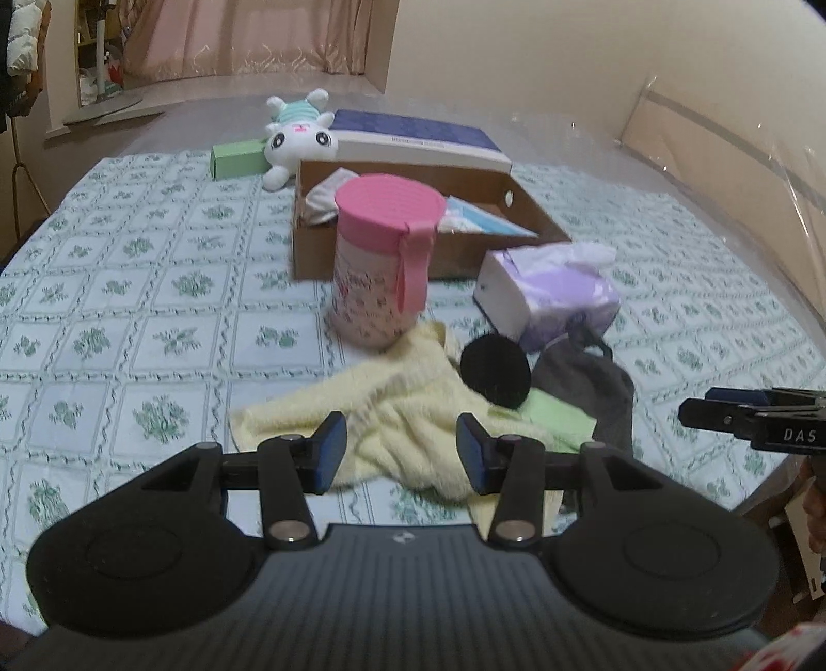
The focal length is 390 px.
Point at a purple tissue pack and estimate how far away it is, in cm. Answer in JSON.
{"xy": [529, 292], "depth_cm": 35.0}
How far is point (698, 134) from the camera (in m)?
1.138
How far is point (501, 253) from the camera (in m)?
0.394
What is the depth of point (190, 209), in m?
0.496
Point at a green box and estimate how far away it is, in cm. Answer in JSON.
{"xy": [236, 159], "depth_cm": 57.7}
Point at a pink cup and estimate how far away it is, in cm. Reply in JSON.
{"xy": [388, 215], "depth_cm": 28.1}
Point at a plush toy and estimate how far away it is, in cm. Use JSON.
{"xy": [299, 133], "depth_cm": 55.1}
